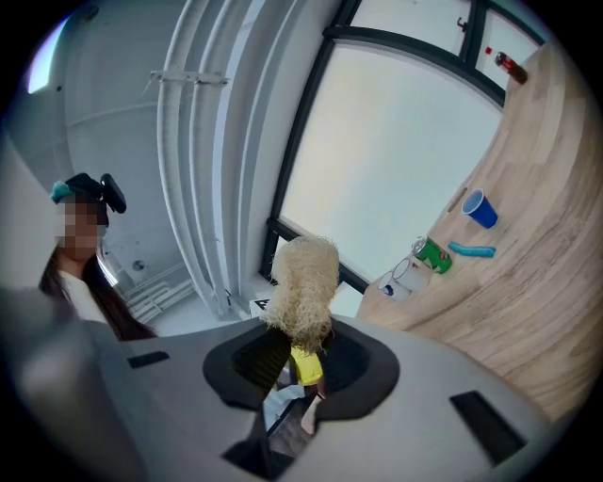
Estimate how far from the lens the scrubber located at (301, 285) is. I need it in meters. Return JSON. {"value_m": 0.098}
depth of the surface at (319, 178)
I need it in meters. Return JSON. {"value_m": 1.006}
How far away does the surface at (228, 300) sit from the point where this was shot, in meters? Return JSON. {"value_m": 2.037}
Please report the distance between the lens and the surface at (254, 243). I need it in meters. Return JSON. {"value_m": 1.447}
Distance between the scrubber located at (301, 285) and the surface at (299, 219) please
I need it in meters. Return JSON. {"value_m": 1.223}
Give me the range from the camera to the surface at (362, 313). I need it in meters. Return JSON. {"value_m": 0.644}
